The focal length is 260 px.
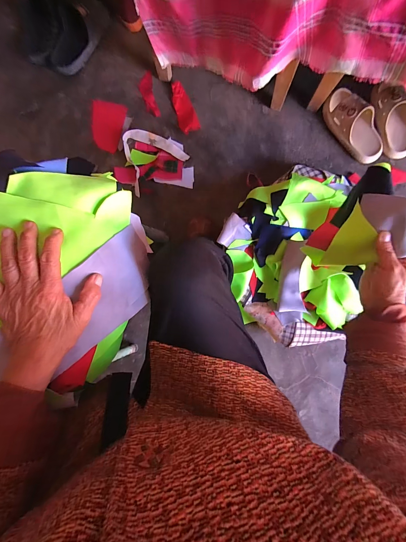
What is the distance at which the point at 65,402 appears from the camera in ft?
1.12

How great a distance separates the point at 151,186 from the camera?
78.7 centimetres

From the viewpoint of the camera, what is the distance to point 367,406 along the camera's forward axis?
339 mm

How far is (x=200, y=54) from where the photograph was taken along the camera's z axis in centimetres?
62.7

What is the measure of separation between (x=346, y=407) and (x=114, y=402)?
1.076ft

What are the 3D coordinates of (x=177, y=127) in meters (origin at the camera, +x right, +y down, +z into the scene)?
(-0.075, -0.429, 0.783)

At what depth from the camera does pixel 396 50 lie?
1.385 ft

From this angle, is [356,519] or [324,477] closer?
[356,519]

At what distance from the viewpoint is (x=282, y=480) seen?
0.21 meters

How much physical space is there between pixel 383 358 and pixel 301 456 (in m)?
0.20

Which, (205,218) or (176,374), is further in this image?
(205,218)

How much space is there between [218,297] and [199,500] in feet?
0.66

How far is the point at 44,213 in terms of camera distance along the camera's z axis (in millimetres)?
323

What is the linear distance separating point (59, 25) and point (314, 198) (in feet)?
2.94

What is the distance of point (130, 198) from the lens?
394mm

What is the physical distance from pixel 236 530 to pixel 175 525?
0.136 feet

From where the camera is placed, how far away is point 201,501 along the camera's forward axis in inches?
7.50

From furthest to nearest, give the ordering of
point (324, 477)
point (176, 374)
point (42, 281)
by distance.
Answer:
point (176, 374) → point (42, 281) → point (324, 477)

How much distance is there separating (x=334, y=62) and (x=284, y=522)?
662 mm

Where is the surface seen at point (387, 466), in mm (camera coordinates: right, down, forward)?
(168, 178, 238)

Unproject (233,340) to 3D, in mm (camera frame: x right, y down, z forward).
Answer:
(39, 89, 338)

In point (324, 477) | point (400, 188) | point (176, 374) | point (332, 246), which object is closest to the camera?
point (324, 477)

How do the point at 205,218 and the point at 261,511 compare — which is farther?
the point at 205,218
